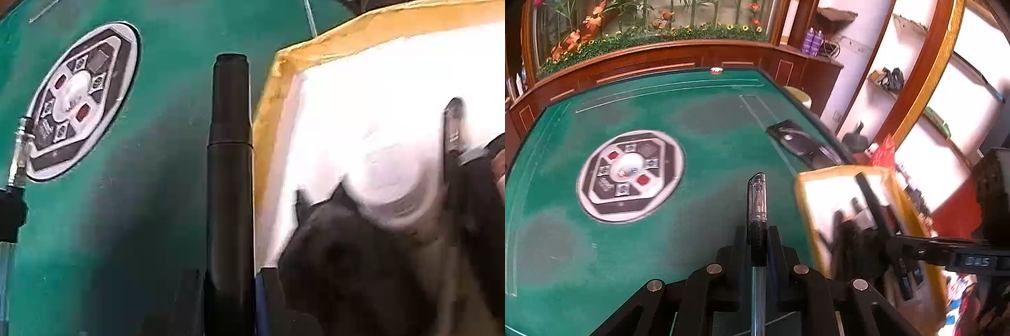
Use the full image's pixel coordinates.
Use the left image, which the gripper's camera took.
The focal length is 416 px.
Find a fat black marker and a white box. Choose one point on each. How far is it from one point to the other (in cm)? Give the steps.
Fat black marker: at (230, 191), depth ≈ 12.5 cm
White box: at (434, 56), depth ≈ 18.9 cm
Difference across the image ≈ 12.4 cm
Depth difference = 18.9 - 12.5 = 6.4 cm
Distance = √(difference across the image² + depth difference²) = √(12.4² + 6.4²) = 14.0 cm
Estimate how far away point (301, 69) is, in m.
0.242
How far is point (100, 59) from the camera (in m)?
0.420
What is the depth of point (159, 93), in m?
0.340
